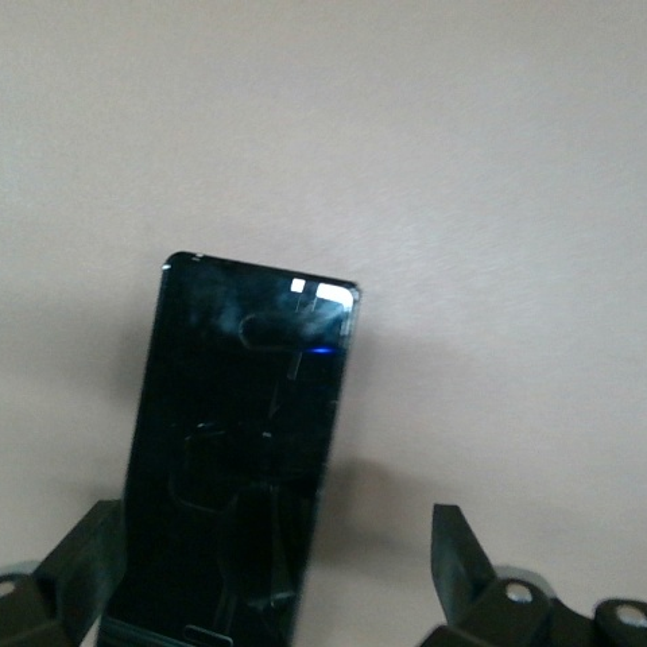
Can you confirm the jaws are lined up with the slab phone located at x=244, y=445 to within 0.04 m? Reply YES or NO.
YES
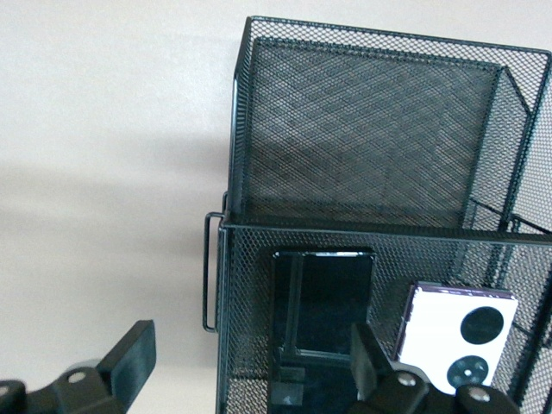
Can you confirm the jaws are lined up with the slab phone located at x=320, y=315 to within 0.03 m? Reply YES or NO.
NO
